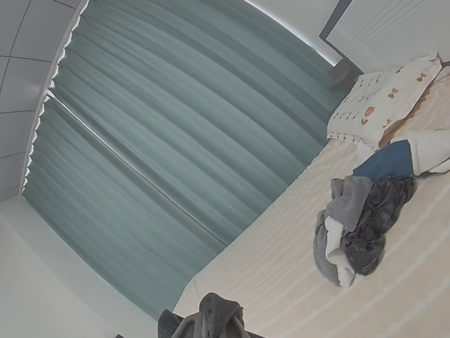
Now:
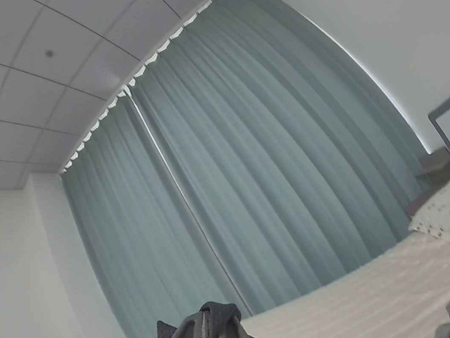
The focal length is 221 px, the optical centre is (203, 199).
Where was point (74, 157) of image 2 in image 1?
[27, 173]
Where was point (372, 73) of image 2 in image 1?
[264, 8]
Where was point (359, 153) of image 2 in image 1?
[271, 83]
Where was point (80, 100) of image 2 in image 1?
[11, 121]
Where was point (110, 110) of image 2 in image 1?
[42, 117]
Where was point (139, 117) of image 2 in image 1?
[71, 115]
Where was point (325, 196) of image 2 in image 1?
[252, 129]
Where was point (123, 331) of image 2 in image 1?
[134, 304]
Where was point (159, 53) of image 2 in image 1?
[66, 48]
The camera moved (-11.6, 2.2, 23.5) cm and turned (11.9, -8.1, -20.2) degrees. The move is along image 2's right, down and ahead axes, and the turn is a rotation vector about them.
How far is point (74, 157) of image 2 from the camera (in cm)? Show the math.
In image 1: (27, 173)
Lens distortion: too large to triangulate
Estimated depth ≈ 273.9 cm
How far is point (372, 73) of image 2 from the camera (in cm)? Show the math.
In image 1: (264, 8)
Lens distortion: too large to triangulate
Estimated depth ≈ 114.1 cm
